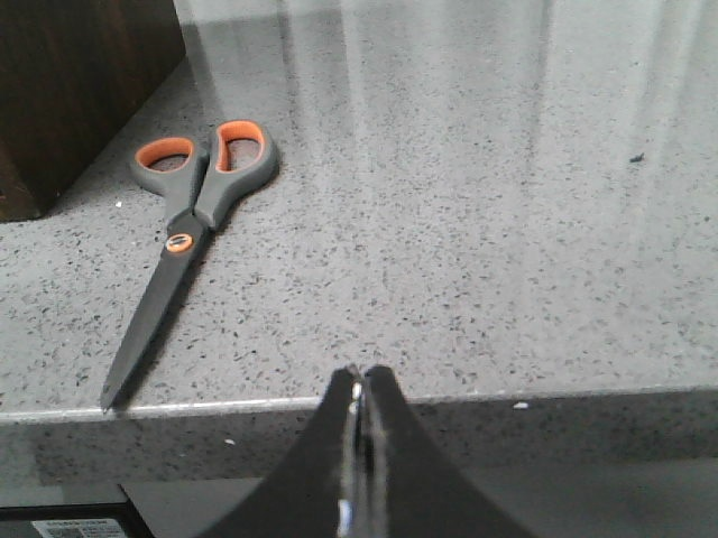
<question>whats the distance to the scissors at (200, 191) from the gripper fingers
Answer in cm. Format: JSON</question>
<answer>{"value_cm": 18.4}</answer>
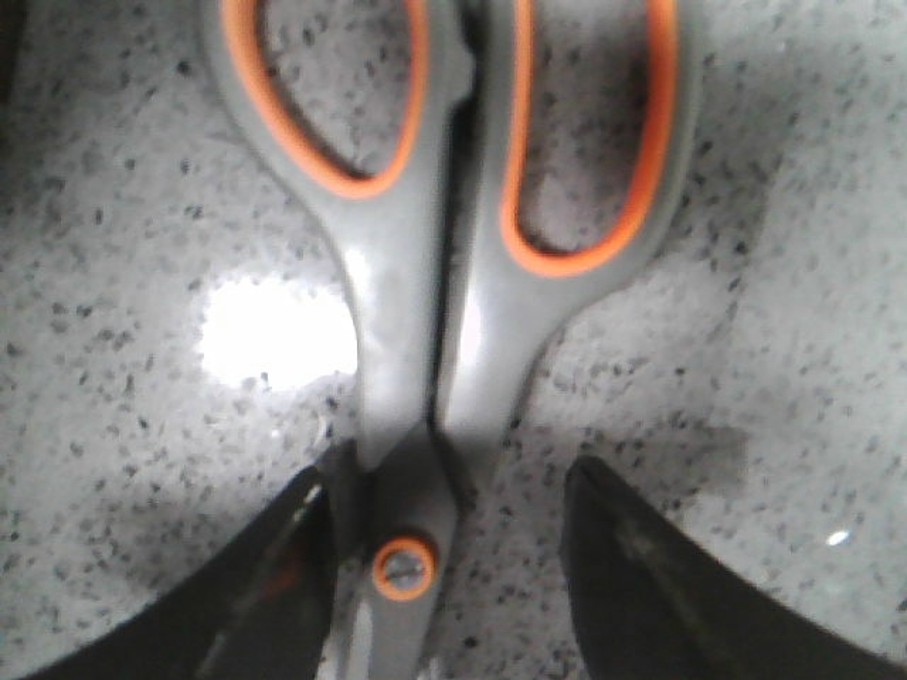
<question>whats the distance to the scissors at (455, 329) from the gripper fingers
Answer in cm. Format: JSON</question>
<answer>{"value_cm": 3.1}</answer>
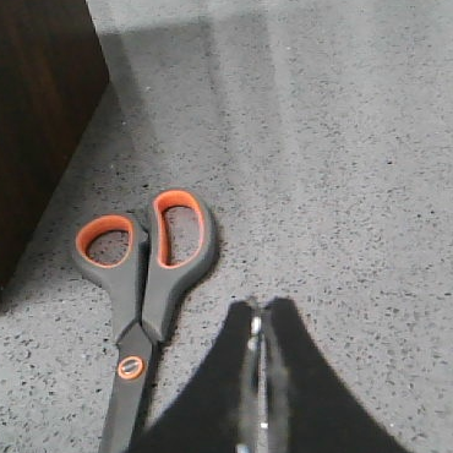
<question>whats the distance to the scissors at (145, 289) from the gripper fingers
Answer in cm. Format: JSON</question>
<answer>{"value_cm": 18.6}</answer>
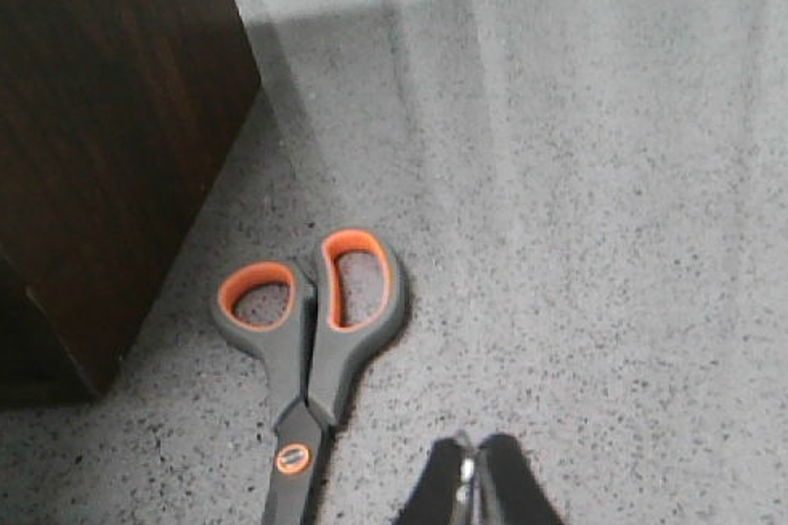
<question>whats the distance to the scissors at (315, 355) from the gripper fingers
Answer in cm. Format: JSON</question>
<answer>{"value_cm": 17.5}</answer>
